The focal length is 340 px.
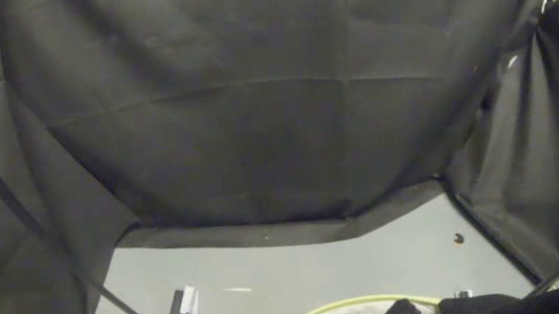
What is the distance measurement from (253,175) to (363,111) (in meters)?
0.394

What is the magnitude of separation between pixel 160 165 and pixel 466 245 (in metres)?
0.969

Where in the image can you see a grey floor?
[347,259]

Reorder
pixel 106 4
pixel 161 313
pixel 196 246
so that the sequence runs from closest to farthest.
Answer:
pixel 106 4
pixel 161 313
pixel 196 246

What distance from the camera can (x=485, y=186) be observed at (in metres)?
0.958

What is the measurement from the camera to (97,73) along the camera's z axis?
2.631 feet

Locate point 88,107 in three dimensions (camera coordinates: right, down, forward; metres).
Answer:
(-0.559, -0.169, 0.849)

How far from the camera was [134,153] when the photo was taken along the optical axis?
3.113ft

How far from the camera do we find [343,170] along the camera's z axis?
1035mm

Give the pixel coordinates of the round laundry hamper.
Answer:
(335, 308)

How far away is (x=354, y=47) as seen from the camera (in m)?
0.832

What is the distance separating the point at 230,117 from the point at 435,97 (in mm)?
613

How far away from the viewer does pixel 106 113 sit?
0.868 meters

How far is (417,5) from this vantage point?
77.4cm

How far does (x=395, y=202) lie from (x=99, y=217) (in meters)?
1.026

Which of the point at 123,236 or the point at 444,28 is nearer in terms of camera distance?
the point at 444,28

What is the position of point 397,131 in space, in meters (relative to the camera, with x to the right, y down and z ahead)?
(0.359, -0.093, 0.980)

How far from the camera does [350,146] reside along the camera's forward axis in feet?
3.251

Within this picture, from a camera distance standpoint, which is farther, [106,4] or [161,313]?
[161,313]
